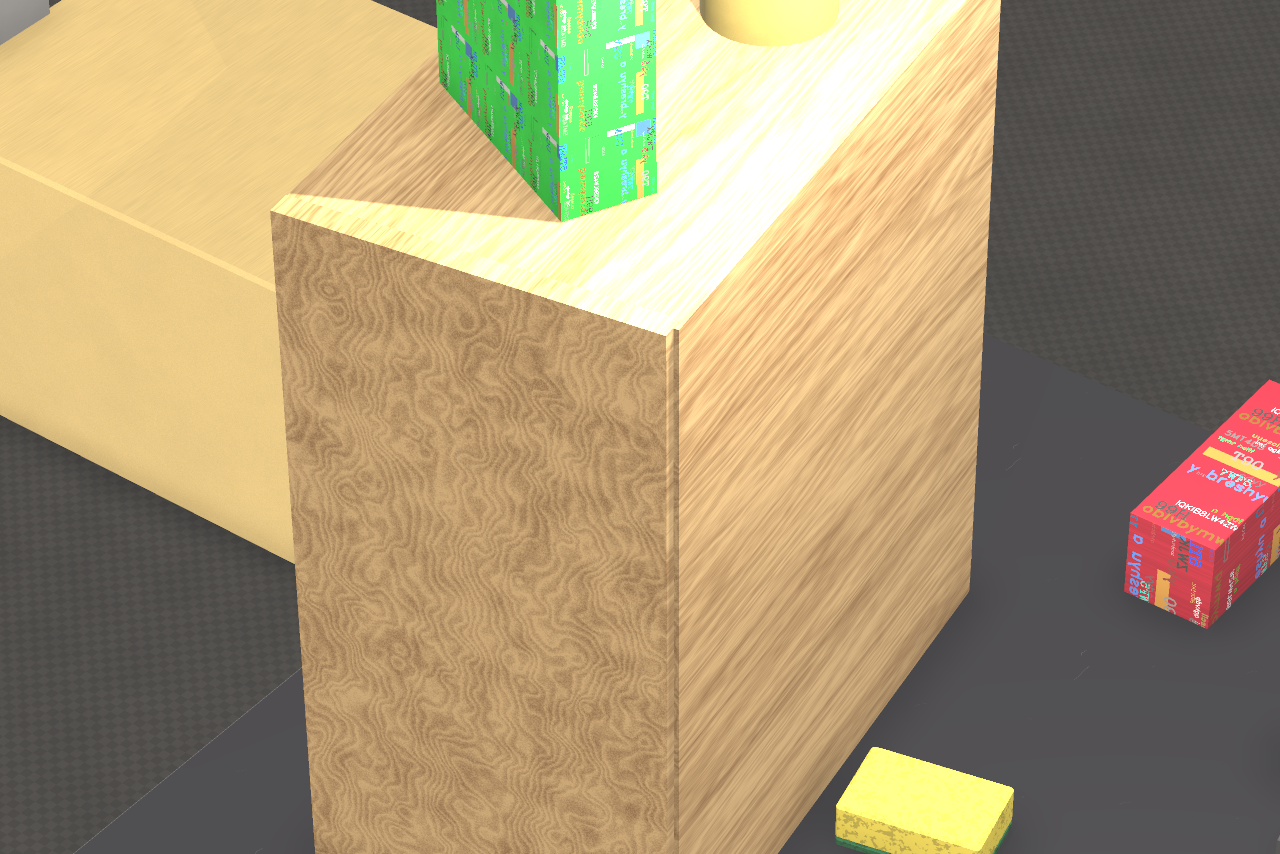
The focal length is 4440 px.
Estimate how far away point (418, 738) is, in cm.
283.1
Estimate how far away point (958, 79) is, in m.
2.83
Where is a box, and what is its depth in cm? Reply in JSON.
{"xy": [1212, 518], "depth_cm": 311.4}
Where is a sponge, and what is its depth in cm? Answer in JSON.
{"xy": [921, 809], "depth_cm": 293.9}
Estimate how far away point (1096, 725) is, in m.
3.06
